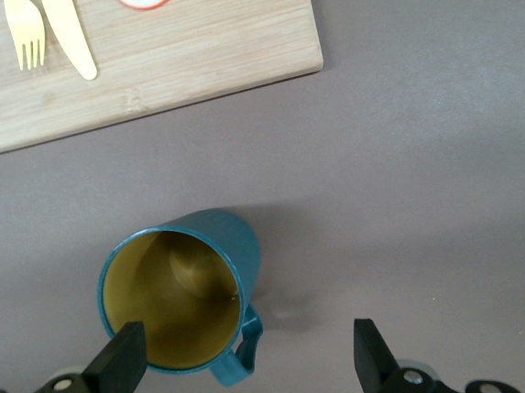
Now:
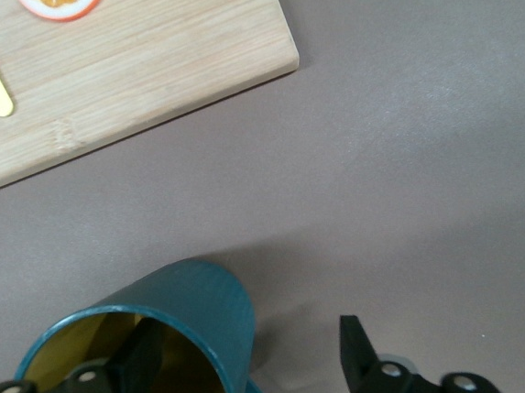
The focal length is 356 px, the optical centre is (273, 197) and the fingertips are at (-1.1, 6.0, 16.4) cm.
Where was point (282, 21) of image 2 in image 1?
[314, 31]
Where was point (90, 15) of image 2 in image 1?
[163, 7]
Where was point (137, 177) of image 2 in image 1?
[184, 139]
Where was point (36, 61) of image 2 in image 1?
[117, 39]
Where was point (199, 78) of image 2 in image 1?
[242, 69]
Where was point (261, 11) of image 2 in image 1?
[298, 21]
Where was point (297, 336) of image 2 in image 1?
[291, 280]
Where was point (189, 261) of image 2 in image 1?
[216, 210]
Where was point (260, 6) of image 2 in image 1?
[298, 17]
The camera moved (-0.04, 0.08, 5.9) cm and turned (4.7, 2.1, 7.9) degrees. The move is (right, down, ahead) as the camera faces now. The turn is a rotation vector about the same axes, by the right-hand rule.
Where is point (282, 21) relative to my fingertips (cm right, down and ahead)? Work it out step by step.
Match in image 1: (314, 31)
Lens distortion: small
Corrected for the turn = (314, 31) rotated by (-4.7, -2.1, -7.9) degrees = (279, 63)
Parallax in y = 63 − 21 = 42 px
Pixels from centre = 63 − 197 = -134 px
Depth = (focal length × move down − pixels from centre × move ahead) ÷ parallax = (356 × 0.08 − (-134) × 5.9) ÷ 42 = (28.48 − (-790.6)) ÷ 42 = 819.08 ÷ 42 = 19.5 cm
Right of the camera = (x − centre x) × depth ÷ focal length = (282 − 273) × 19.5 ÷ 356 = 0.5 cm
Down from the camera = (y − centre y) × depth ÷ focal length = (21 − 197) × 19.5 ÷ 356 = -9.6 cm
Offset = (right, down, depth) − fingertips = (0.5, -9.6, 19.5) − (-1.1, 6.0, 16.4) = (1.6, -15.6, 3.1) cm
Between the fingers? no
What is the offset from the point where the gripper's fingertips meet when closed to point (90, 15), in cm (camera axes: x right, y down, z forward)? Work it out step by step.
Match in image 1: (163, 7)
Lens distortion: small
Corrected for the turn = (163, 7) rotated by (-4.7, -2.1, -7.9) degrees = (130, 58)
Parallax in y = 58 − 15 = 43 px
Pixels from centre = 58 − 197 = -139 px
Depth = (focal length × move down − pixels from centre × move ahead) ÷ parallax = (356 × 0.08 − (-139) × 5.9) ÷ 43 = (28.48 − (-820.1)) ÷ 43 = 848.58 ÷ 43 = 19.7 cm
Right of the camera ≈ -10.3 cm
Down from the camera ≈ -10.2 cm
Offset = (right, down, depth) − fingertips = (-10.3, -10.2, 19.7) − (-1.1, 6.0, 16.4) = (-9.2, -16.2, 3.3) cm
Between the fingers? no
